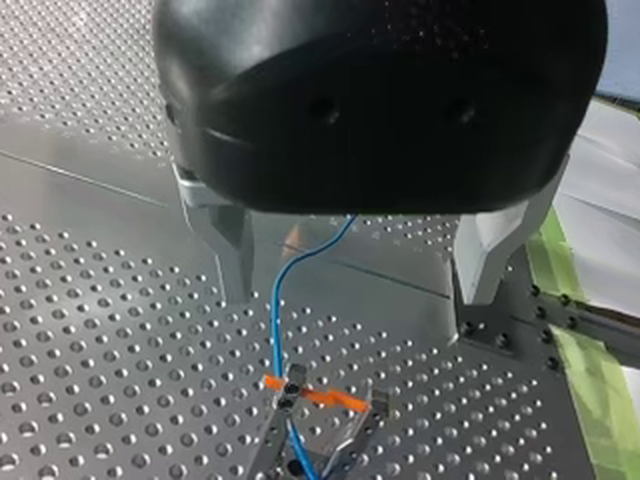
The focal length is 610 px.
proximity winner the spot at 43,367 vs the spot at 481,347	The spot at 43,367
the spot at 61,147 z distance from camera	51 cm
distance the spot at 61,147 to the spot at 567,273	48 cm
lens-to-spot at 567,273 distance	59 cm
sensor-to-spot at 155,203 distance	49 cm
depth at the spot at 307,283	47 cm
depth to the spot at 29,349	35 cm
